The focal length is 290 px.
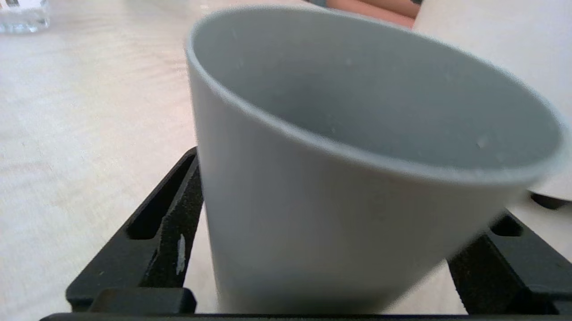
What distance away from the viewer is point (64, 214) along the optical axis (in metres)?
0.170

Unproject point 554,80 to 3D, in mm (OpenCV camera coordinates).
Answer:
(166, -52, 180)

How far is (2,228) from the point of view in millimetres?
158

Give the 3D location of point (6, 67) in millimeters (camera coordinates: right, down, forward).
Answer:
(-294, -101, 302)

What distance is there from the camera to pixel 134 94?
29.5 cm

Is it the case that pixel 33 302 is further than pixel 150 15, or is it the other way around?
pixel 150 15

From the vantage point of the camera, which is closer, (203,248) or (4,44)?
(203,248)

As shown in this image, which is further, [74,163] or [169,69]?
[169,69]

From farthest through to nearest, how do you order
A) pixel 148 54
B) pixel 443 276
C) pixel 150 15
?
pixel 150 15 > pixel 148 54 > pixel 443 276

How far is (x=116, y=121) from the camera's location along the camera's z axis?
0.254 meters

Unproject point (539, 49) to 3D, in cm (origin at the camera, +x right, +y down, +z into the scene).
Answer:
(15.6, -7.1, 17.8)

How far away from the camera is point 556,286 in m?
0.064

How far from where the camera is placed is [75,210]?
17.3 centimetres

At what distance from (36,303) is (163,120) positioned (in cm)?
17.0

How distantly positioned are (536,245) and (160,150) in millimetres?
229

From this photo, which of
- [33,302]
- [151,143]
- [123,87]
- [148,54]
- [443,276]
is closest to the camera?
[33,302]

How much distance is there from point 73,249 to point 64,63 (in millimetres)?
276

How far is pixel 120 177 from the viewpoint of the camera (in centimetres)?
20.1

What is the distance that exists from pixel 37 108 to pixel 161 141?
120 millimetres

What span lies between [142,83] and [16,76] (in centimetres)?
11.7

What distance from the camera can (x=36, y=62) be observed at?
1.049ft

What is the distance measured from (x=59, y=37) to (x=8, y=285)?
0.377 meters

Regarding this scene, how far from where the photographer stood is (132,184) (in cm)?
19.7
